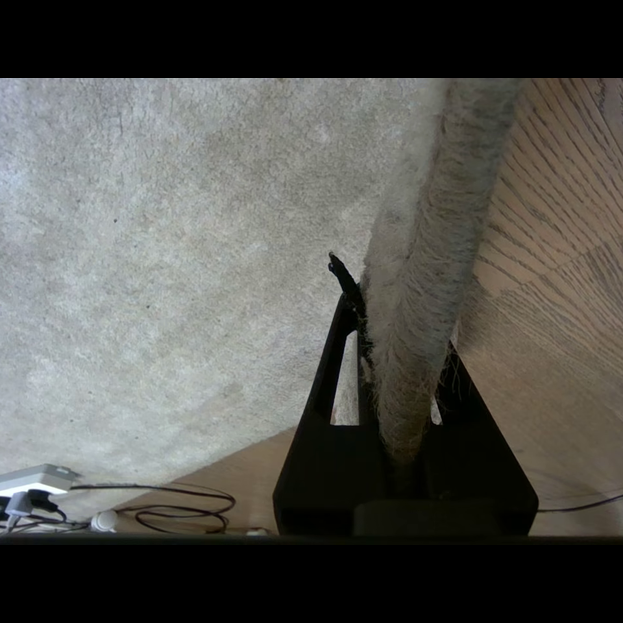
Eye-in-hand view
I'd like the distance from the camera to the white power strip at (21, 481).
Roughly 74.4 cm from the viewpoint.
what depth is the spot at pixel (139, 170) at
Somewhere near 27.7 cm.
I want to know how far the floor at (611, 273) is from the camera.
32.6 cm, roughly.
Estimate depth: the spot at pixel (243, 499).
About 85.0 cm.
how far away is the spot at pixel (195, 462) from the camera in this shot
Somewhere near 69.4 cm.
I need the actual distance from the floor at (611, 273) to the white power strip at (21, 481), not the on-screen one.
Around 89.9 cm.
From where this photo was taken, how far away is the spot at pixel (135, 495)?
Close to 86.1 cm.
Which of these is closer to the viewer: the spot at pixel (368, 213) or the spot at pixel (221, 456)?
The spot at pixel (368, 213), by the look of it.
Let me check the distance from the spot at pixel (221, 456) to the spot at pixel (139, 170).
That's roughly 49.7 cm.
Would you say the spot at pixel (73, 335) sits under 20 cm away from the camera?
nope
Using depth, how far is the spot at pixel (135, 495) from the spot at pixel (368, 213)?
Close to 81.5 cm.
